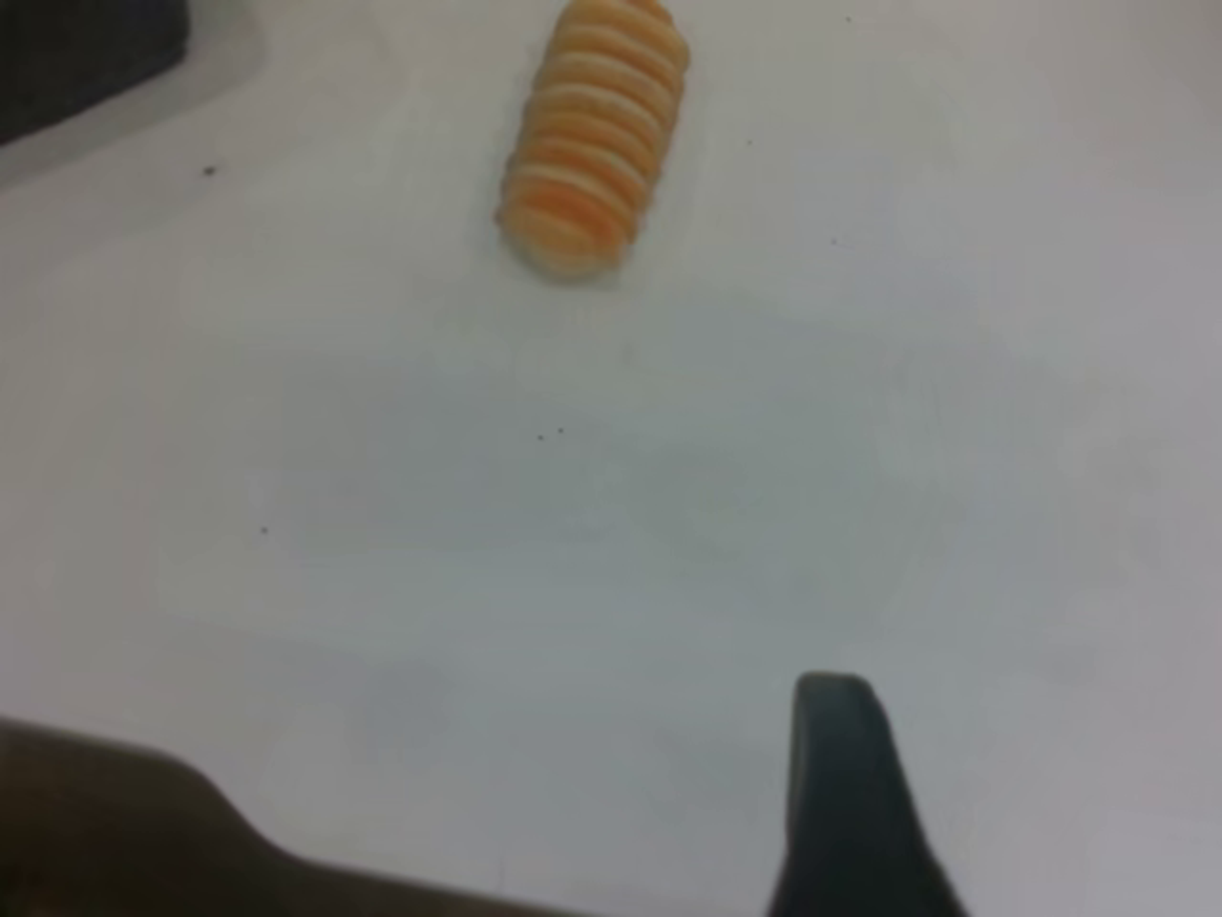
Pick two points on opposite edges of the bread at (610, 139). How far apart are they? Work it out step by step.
Actual span ≈ 6.1 cm
Edges: (526, 111), (664, 157)
Span in pixels = √((664 − 526)² + (157 − 111)²) = 145 px
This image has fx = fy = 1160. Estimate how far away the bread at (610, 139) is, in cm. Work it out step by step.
Depth = focal length × actual span ÷ span in pixels = 1160 × 6.1 ÷ 145 = 48.8 cm
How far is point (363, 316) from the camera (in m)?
0.480
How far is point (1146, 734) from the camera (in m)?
0.431
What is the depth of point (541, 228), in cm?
46.8
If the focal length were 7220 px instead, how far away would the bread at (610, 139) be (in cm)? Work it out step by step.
Depth = focal length × actual span ÷ span in pixels = 7220 × 6.1 ÷ 145 = 303.7 cm
